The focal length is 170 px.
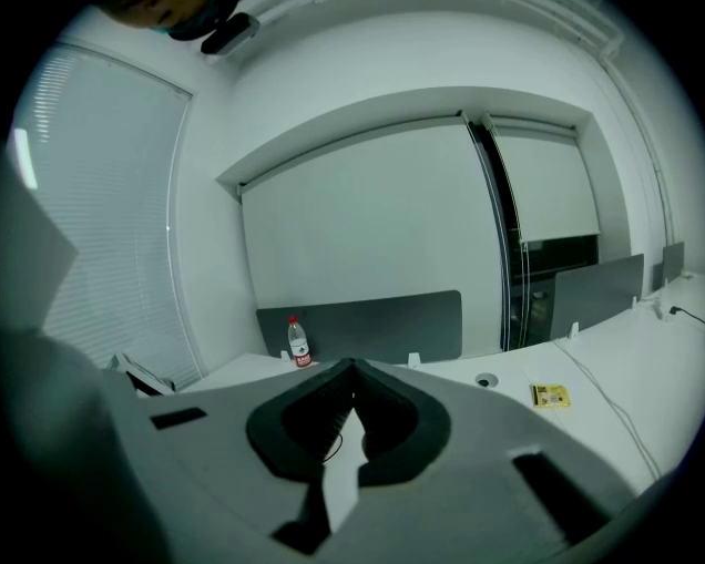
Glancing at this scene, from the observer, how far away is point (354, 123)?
58.8cm

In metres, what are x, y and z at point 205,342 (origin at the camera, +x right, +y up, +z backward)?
(-0.704, -0.298, -0.631)

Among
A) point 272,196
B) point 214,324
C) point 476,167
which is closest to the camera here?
point 476,167

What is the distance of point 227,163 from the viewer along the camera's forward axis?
27.49 inches

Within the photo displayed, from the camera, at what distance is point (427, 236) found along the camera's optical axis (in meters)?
0.623

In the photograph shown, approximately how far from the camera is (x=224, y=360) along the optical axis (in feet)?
2.286

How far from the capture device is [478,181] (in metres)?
0.526

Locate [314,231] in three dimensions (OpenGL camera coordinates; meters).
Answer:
(-0.181, 0.240, -0.758)

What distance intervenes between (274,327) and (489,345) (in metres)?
0.952

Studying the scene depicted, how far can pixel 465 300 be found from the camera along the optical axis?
2.008 feet

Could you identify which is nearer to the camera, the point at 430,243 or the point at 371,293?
the point at 430,243

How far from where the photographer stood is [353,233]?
0.708 m

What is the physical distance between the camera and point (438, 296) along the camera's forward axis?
1.517ft

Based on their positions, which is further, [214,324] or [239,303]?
[239,303]

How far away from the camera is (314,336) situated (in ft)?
2.034

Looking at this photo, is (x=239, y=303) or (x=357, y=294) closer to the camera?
(x=357, y=294)

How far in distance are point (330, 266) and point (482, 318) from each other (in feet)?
2.326

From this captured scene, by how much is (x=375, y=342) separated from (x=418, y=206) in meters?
0.552

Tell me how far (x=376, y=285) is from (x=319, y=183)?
0.550 m

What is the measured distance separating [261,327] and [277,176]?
0.790m

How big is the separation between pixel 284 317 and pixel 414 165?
83.2 centimetres

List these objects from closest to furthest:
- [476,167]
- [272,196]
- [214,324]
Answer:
[476,167]
[214,324]
[272,196]

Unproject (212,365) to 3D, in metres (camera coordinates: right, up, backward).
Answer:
(-0.683, -0.411, -0.633)
